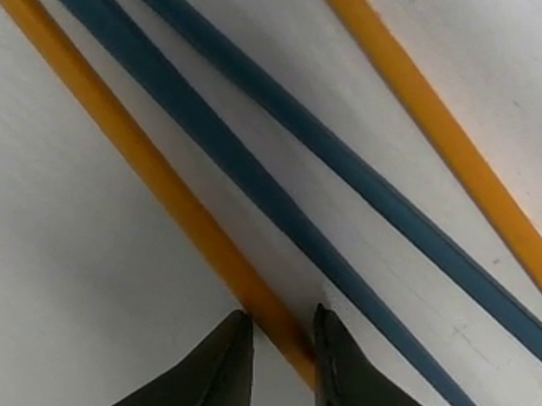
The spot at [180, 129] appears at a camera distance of 0.126 m.
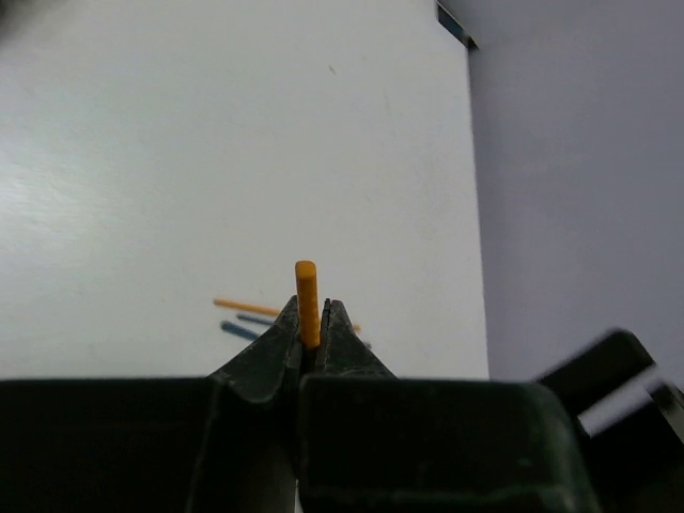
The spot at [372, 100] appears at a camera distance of 0.531 m.
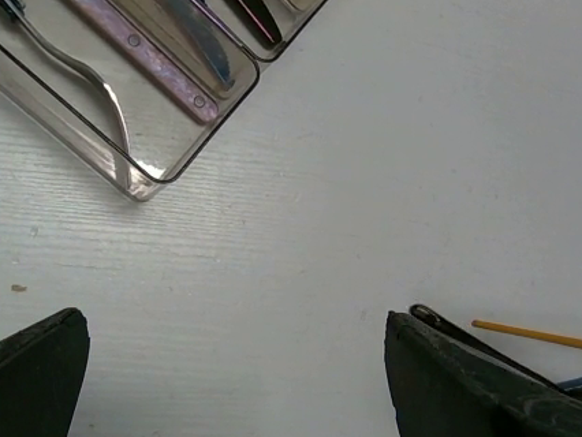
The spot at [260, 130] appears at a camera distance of 0.322 m.
